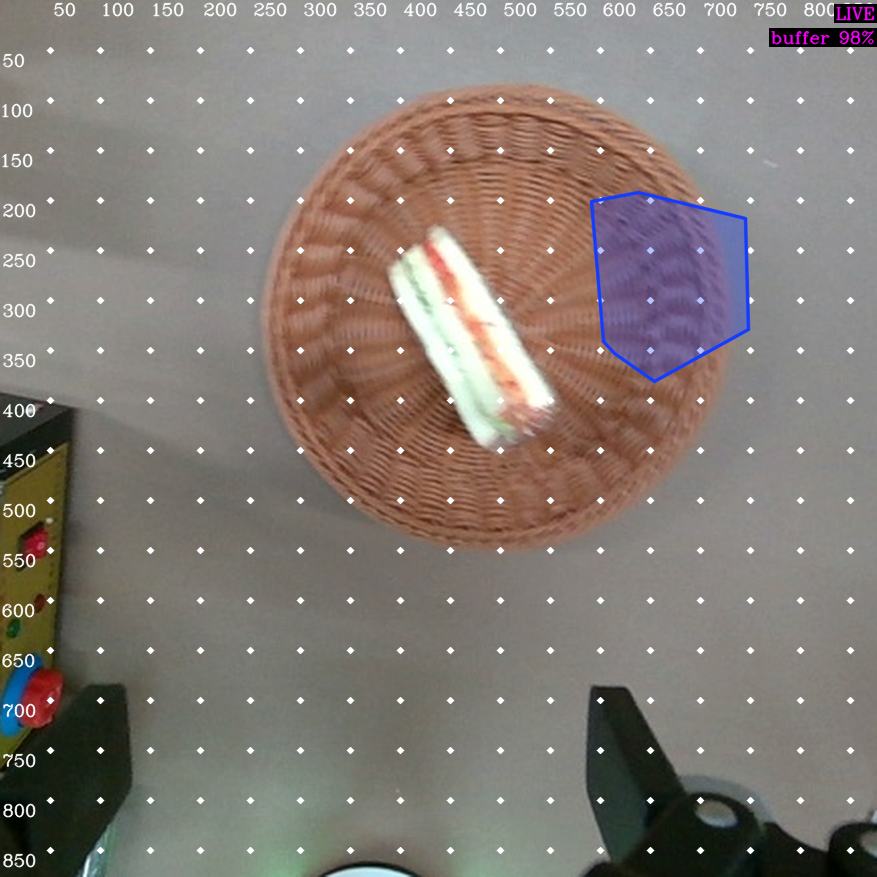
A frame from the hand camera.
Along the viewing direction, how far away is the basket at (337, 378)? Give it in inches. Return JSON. {"value_in": 21.5}
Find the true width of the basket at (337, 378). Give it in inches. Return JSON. {"value_in": 11.5}
